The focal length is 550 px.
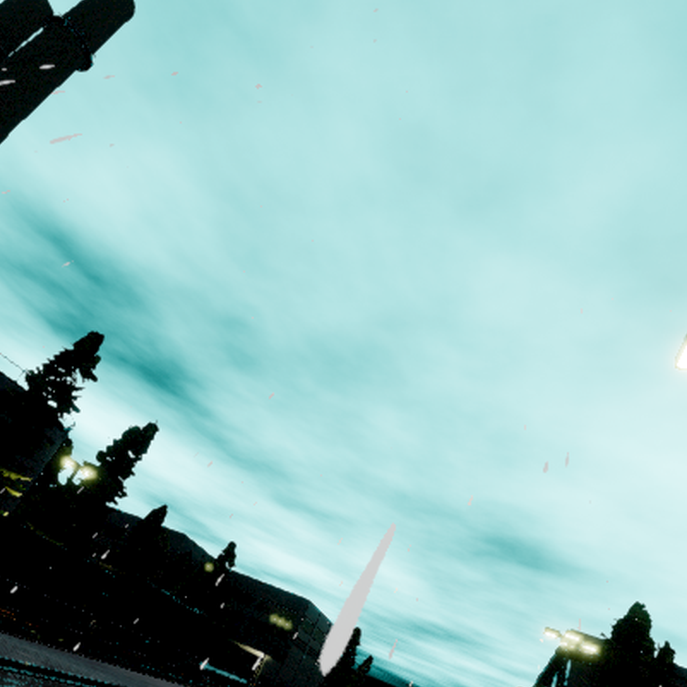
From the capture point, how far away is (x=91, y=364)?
4061 centimetres

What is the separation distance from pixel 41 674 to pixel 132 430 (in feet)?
95.3

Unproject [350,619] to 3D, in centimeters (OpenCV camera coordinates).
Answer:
(1, 38, 69)

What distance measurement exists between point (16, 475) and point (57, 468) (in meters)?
31.8

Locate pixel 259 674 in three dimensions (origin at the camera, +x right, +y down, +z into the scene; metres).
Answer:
(-11.64, 46.08, 69.95)

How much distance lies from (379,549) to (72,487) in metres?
50.1

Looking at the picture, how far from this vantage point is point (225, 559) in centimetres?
6305

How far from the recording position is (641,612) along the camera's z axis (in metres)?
34.1

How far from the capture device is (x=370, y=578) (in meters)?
0.75

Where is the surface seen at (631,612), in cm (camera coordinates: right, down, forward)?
(1957, 1850, 3448)

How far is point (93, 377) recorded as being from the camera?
135 feet

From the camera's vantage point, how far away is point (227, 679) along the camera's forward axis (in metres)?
43.2

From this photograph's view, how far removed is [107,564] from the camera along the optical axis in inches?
1333

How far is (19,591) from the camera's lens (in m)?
25.4

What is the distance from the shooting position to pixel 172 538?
76.8m

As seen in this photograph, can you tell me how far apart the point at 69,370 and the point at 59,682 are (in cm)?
2544
